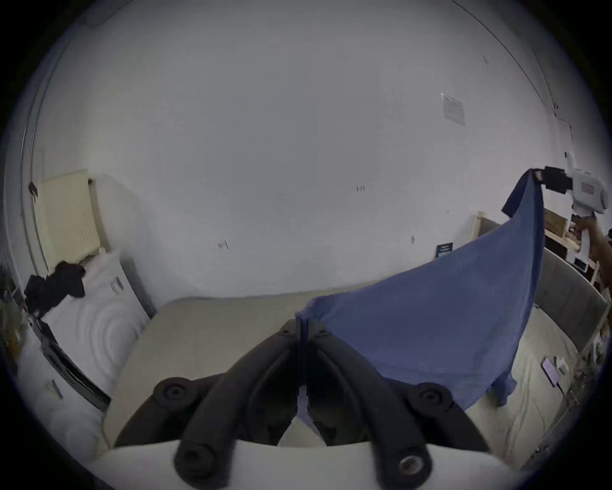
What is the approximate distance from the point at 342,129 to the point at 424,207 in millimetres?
587

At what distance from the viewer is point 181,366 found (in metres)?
0.442

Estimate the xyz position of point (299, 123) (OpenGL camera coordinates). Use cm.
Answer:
(-2.7, 48.9, -61.6)

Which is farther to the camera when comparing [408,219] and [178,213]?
[408,219]

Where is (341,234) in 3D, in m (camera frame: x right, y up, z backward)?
(0.164, 0.052, -0.823)

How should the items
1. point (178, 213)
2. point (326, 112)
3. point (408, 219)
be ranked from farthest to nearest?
1. point (408, 219)
2. point (178, 213)
3. point (326, 112)

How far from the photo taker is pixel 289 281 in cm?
87.8

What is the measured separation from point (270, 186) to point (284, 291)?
0.509m

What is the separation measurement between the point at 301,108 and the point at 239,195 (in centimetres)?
44.1

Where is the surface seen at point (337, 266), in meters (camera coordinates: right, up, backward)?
(0.153, -0.101, -0.880)

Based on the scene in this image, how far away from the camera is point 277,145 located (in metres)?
0.642

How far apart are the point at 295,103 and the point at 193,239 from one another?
74.4cm

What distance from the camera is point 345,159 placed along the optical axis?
2.284 ft

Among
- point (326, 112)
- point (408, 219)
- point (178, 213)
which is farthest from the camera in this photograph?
point (408, 219)

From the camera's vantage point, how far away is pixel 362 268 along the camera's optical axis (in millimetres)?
907

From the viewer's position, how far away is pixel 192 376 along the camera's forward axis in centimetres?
41.3

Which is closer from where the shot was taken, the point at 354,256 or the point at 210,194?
the point at 210,194

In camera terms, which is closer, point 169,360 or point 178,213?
point 169,360

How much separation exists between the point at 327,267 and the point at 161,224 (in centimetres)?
85.3

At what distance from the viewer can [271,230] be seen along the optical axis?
2.538 ft

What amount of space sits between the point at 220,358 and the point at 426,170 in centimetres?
123.3

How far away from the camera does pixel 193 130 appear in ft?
1.825

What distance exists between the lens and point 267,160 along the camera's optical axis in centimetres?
66.0
